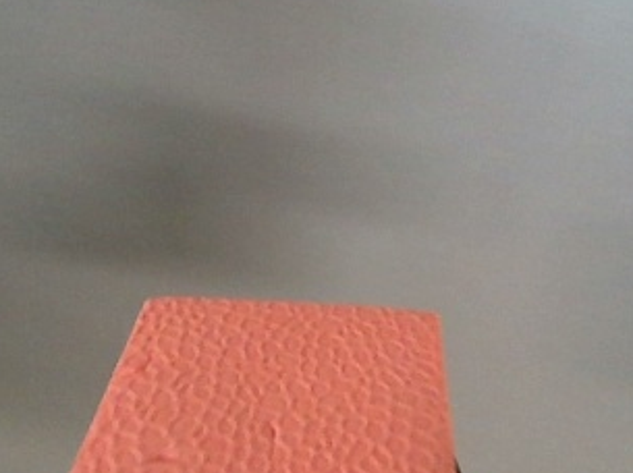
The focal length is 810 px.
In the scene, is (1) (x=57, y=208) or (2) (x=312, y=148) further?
(1) (x=57, y=208)

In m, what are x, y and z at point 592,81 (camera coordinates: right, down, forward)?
(0.107, -0.060, 0.305)

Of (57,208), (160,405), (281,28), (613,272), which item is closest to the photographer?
(160,405)

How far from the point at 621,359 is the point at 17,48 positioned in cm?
28.9

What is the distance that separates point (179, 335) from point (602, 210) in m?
0.224

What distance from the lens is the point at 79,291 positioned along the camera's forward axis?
374 millimetres

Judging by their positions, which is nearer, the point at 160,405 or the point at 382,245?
the point at 160,405

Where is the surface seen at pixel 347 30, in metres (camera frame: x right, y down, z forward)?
(0.012, -0.081, 0.310)

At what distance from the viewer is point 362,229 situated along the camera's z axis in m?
0.343

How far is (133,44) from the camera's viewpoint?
12.74 inches

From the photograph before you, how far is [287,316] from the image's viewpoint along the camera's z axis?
6.36 inches

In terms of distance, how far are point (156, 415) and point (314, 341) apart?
34 mm

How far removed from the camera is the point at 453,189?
33.0 centimetres

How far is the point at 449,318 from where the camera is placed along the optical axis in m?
0.354

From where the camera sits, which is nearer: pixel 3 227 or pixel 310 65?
pixel 310 65

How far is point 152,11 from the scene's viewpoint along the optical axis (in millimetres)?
317

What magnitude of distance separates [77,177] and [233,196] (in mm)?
69

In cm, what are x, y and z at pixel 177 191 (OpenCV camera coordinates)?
(-6.0, -2.0, 34.7)

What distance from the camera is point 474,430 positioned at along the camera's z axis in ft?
1.229

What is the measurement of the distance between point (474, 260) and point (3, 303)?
0.219 metres

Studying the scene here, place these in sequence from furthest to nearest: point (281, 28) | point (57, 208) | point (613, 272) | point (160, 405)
1. point (57, 208)
2. point (613, 272)
3. point (281, 28)
4. point (160, 405)

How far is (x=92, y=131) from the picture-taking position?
0.341 meters

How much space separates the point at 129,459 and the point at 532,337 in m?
0.256
